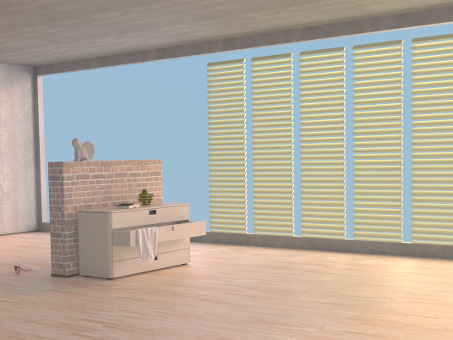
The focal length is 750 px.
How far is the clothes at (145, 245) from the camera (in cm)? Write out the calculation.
Edge pixels: (146, 228), (150, 263)
Actual size ≈ 31.4 cm
Size in the image = √((150 - 146)² + (263 - 228)²) = 35 px
Distance from the camera = focal length × actual size / size in the image = 750 × 31.4 / 35 = 672.9 cm
